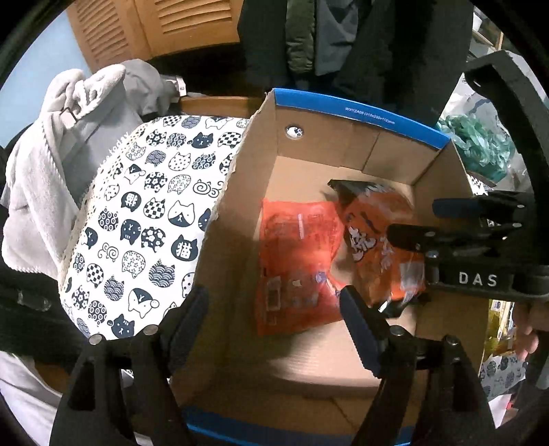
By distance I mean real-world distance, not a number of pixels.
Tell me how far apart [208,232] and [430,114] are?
18.15 inches

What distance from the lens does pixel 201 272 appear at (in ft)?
0.398

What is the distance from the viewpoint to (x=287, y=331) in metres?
0.181

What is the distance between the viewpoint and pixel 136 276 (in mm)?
233

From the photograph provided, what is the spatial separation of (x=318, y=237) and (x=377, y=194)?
2.95 inches

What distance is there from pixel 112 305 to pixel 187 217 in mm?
164

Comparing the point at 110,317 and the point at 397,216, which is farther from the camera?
the point at 110,317

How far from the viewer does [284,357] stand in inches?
7.42

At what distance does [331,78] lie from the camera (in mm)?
415

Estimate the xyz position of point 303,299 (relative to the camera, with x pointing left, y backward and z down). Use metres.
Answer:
(-0.027, -0.176, 0.059)

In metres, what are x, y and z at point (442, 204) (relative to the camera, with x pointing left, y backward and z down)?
(-0.156, -0.146, -0.025)

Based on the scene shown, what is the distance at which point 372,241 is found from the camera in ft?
0.617

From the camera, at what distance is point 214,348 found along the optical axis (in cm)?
16.1

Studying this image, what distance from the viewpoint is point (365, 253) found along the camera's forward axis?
197 mm

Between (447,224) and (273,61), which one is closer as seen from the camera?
(447,224)

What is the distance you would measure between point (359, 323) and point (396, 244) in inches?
3.22

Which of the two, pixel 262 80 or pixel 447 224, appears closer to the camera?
pixel 447 224

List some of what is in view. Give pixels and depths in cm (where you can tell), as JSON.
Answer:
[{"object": "tablecloth", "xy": [144, 220], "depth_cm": 26.1}, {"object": "flat red snack packet", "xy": [295, 264], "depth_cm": 19.3}, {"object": "cardboard box", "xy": [347, 356], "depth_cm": 18.4}, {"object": "green plastic bag", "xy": [481, 143]}, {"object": "grey towel", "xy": [51, 164]}]
